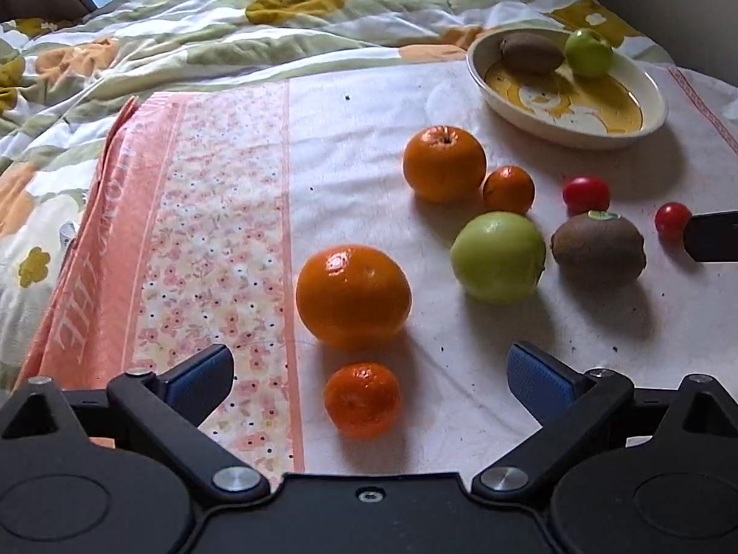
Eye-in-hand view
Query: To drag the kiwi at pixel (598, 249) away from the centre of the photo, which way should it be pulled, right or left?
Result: right
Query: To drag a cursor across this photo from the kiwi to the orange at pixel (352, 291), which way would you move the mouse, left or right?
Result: left
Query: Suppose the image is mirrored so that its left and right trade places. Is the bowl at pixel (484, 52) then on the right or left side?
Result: left
